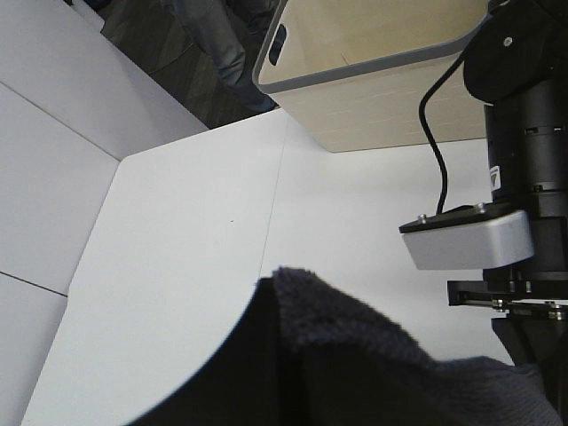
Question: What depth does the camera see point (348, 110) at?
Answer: Its depth is about 67.8 centimeters.

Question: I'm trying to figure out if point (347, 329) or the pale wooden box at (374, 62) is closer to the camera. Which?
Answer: Closer: point (347, 329)

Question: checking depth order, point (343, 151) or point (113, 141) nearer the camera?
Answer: Point (343, 151), by the look of it.

